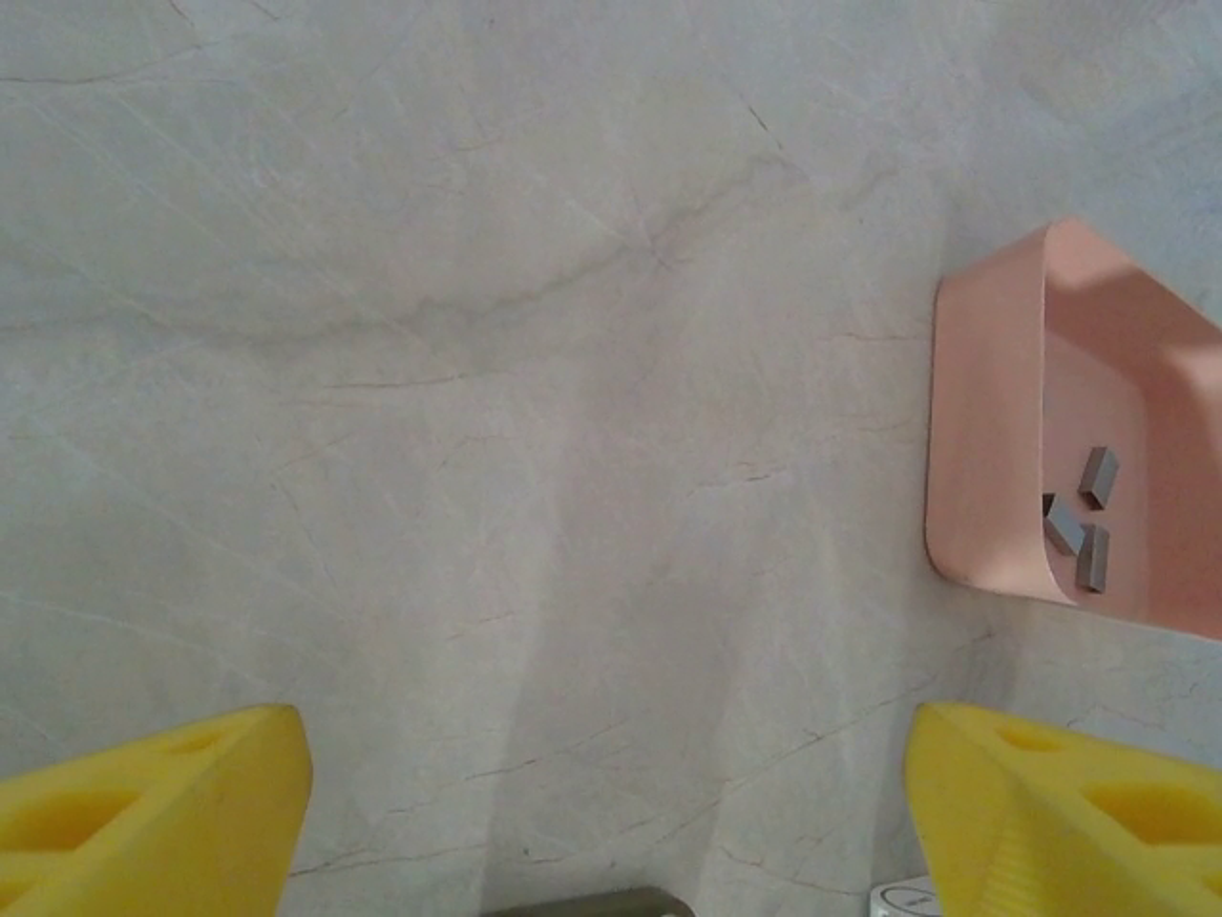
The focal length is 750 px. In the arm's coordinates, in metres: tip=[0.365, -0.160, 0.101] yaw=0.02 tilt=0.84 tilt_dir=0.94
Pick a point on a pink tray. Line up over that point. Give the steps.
Pink tray: at (1066, 354)
Where the gripper would land: (391, 684)
Error right in the image ≈ 0.287 m
Error up in the image ≈ 0.119 m
Image right, in the arm's axes = (cos(yaw), sin(yaw)) = (cos(0.02), sin(0.02)) = (1.000, 0.020)
Image up, in the arm's axes = (-sin(yaw), cos(yaw)) = (-0.020, 1.000)
Move = error right × image right + error up × image up = 0.287 × (1.000, 0.020) + 0.119 × (-0.020, 1.000) = (0.285, 0.125) m
Goal = tip + move = (0.365, -0.160) + (0.285, 0.125) = (0.650, -0.035) m
Length of the move = √(0.285² + 0.125²) = 0.311 m
Lined up already (within 0.02 m)? 0.311 ≥ 0.02, so no
